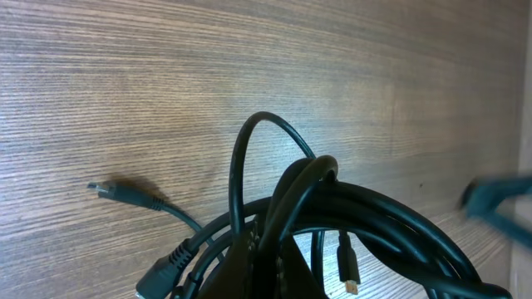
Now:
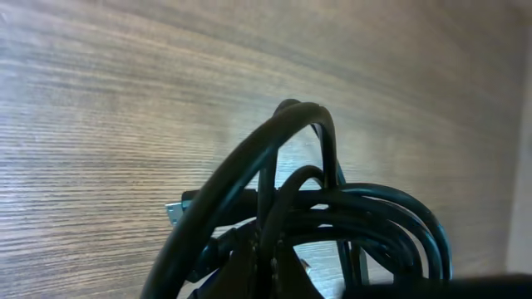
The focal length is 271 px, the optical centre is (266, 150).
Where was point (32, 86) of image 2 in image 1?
[48, 75]
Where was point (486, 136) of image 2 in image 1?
[489, 73]
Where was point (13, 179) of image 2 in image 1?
[51, 161]
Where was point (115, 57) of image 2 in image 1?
[117, 38]
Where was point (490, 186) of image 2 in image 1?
[496, 123]
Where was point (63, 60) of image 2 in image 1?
[71, 47]
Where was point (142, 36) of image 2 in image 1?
[138, 15]
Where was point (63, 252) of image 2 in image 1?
[105, 221]
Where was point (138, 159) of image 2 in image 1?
[154, 131]
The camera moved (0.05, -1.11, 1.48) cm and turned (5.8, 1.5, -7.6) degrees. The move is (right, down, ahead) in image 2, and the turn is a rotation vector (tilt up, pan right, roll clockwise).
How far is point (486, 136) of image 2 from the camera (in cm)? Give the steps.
In image 1: (489, 73)
Lens distortion: small
Without the rotation = (489, 73) rotated by (-5.8, -1.5, 7.6) degrees = (480, 131)
Parallax in x = 480 - 486 = -6 px, too small to triangulate
Depth ~ 49.4 cm
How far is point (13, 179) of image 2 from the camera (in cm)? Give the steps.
In image 1: (51, 161)
Lens distortion: small
Without the rotation = (51, 161) rotated by (-5.8, -1.5, 7.6) degrees = (37, 159)
Parallax in x = 37 - 13 = 24 px
Pixels from centre = 37 - 266 = -229 px
Depth = (focal length * move right - pixels from centre * move ahead) / parallax = (271 * 0.05 - (-229) * 1.48) / 24 = (13.55 - (-338.92)) / 24 = 352.47 / 24 = 14.7 cm
